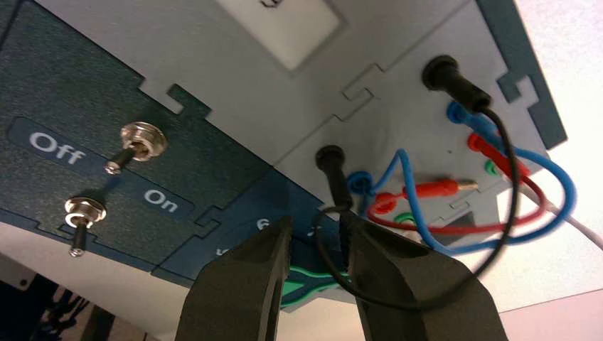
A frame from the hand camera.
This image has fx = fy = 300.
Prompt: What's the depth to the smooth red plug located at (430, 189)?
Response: about 15.7 centimeters

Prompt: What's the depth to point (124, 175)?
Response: about 13.4 centimeters

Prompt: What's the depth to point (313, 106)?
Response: about 12.4 centimeters

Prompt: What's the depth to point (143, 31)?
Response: about 9.9 centimeters

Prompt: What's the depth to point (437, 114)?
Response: about 13.3 centimeters

